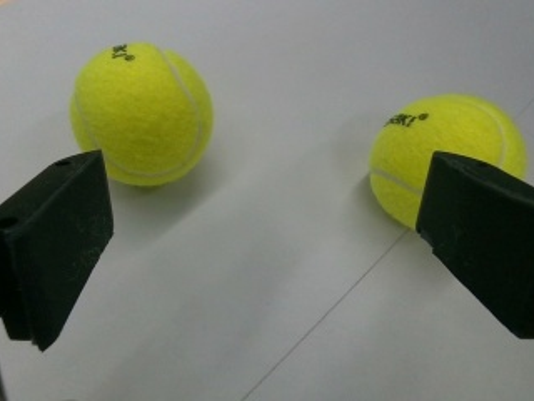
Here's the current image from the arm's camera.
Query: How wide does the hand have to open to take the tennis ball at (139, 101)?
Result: To fit around the tennis ball at (139, 101), the fingers should spread 6.1 centimetres.
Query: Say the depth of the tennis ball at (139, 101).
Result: The tennis ball at (139, 101) sits 14.3 centimetres from the camera.
